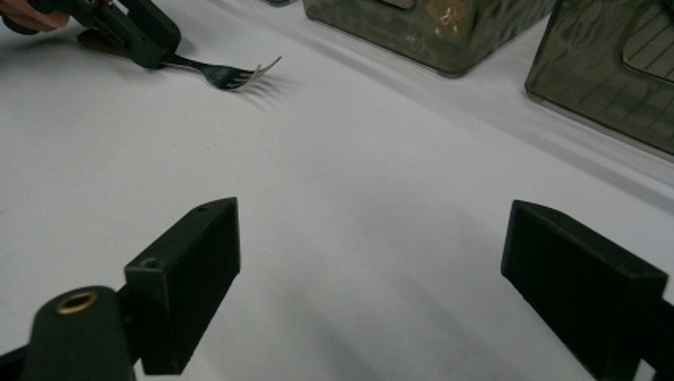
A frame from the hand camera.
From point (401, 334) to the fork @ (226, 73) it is 8in.
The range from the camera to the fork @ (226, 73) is 9in.
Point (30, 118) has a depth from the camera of 9in.
